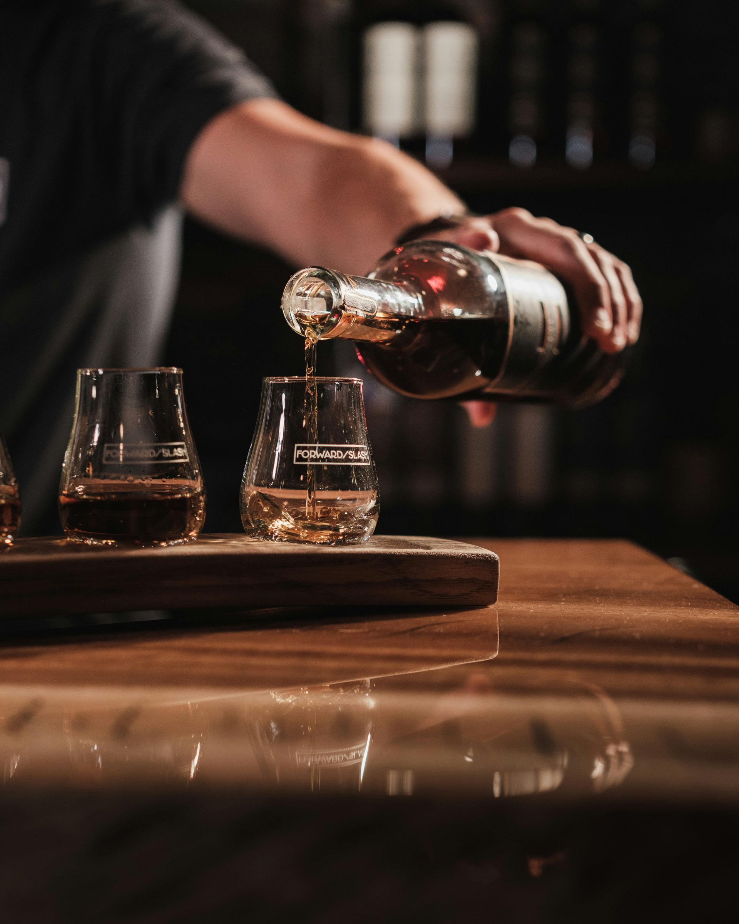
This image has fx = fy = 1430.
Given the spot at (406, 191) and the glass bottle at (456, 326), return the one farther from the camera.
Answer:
the spot at (406, 191)
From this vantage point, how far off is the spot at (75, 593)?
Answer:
~26.5 in
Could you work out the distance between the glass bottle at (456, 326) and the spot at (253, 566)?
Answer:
~6.8 in
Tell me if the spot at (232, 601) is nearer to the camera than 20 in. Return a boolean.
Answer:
false
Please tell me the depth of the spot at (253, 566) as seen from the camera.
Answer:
~27.2 in
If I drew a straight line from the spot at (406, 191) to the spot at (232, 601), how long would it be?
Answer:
~16.0 in
